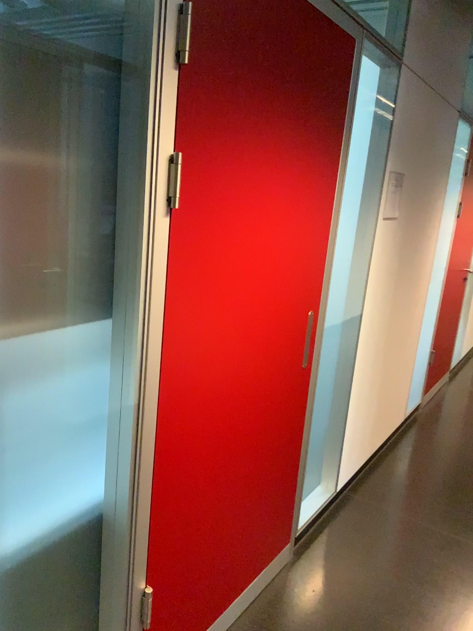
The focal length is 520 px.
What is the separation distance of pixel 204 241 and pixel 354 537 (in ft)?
5.97

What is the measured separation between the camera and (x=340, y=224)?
90.0 inches

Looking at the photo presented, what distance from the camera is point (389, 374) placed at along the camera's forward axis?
10.6 ft

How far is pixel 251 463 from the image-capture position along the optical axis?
72.1 inches

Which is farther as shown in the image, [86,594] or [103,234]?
[86,594]

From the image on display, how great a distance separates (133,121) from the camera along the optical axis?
1.12m

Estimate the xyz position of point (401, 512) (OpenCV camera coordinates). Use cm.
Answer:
(86, 106, 273)

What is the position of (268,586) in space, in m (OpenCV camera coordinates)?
(0.13, 1.13, 2.13)

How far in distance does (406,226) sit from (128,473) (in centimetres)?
216

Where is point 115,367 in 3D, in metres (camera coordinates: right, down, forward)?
(-0.29, 0.14, 1.25)

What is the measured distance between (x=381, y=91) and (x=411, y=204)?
730mm

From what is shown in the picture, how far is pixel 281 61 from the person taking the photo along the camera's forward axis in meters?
1.47

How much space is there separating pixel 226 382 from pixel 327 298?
82cm

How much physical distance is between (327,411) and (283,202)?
1306 mm

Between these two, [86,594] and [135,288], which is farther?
[86,594]

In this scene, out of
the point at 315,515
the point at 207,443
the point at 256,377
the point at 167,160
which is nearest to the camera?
the point at 167,160

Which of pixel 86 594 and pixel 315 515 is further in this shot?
pixel 315 515

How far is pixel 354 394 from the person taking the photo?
8.72 feet

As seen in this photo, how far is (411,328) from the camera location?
343 cm

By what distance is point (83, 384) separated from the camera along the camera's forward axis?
4.01 ft

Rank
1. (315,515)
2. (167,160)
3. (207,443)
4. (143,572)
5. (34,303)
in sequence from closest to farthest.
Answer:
1. (34,303)
2. (167,160)
3. (143,572)
4. (207,443)
5. (315,515)

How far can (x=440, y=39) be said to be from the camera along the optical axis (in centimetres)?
275

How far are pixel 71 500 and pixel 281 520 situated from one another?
1155 mm
